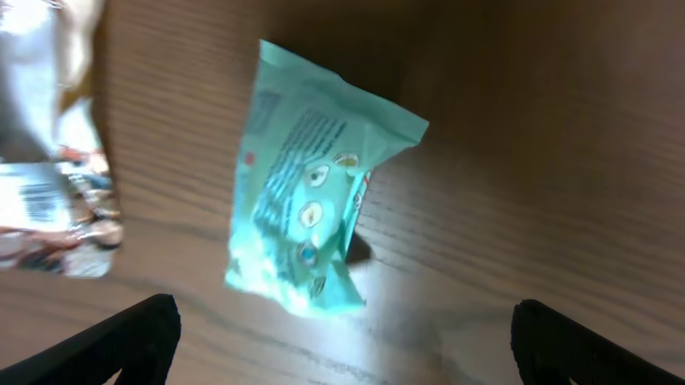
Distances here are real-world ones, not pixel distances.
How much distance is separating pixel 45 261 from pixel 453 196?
0.741 feet

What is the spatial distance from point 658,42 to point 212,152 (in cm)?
22.0

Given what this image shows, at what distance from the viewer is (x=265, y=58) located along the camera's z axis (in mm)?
164

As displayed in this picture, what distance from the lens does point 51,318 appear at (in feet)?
0.726

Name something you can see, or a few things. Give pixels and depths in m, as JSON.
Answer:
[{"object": "teal packet", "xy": [309, 203], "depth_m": 0.154}]

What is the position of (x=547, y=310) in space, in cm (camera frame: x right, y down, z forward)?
(4.8, 2.8, 8.2)

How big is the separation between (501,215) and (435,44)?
92 mm

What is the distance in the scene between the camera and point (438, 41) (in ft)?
0.535

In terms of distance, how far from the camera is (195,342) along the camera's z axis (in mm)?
216

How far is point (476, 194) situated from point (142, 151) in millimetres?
180

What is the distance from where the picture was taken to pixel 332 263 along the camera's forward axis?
0.542 ft

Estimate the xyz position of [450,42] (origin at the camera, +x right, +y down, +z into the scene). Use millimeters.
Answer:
(50, -71, 163)

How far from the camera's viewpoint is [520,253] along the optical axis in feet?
0.605

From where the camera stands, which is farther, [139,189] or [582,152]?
[139,189]

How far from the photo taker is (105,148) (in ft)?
0.623

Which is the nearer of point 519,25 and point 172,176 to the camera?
point 519,25

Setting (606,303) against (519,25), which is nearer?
(519,25)

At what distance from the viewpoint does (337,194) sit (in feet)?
0.525
